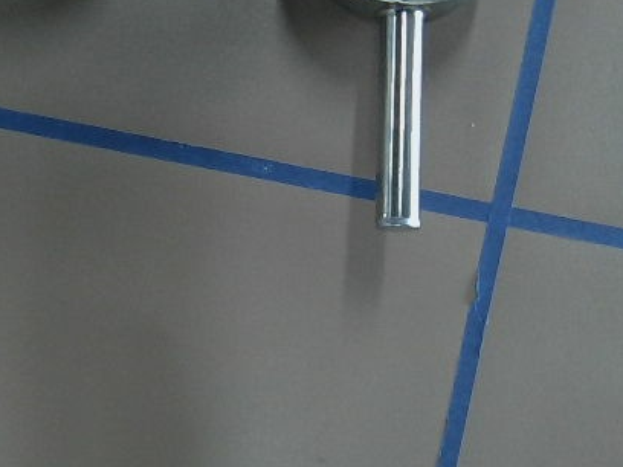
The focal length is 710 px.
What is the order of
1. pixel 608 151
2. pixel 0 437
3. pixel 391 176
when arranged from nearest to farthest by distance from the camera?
pixel 391 176 < pixel 0 437 < pixel 608 151

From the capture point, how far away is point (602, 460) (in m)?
0.363

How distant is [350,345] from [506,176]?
0.114 meters

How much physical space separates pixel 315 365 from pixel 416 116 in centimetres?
13.1

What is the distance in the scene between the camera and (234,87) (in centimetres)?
34.7

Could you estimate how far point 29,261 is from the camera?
1.114 feet

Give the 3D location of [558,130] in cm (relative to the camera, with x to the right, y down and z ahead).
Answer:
(12.1, -5.1, 35.9)

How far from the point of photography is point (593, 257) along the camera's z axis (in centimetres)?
36.1

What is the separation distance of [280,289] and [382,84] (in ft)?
0.362

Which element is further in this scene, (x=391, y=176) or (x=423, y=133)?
(x=423, y=133)

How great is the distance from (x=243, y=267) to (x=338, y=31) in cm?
12.5

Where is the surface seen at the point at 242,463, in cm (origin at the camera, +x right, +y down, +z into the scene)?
(-3.5, 11.5, 34.9)

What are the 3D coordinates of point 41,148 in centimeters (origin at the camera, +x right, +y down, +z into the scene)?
(-13.2, -4.2, 34.0)

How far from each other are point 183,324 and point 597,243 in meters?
0.210

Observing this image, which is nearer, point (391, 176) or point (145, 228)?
point (391, 176)

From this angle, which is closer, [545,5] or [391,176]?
[391,176]

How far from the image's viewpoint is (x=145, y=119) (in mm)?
344

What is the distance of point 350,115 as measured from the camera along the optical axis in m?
0.352

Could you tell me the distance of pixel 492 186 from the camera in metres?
0.357

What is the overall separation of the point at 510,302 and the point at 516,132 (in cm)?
8.5

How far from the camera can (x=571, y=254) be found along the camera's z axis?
1.183ft

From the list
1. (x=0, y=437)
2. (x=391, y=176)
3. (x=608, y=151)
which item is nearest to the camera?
(x=391, y=176)

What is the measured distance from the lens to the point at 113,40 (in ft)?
1.123
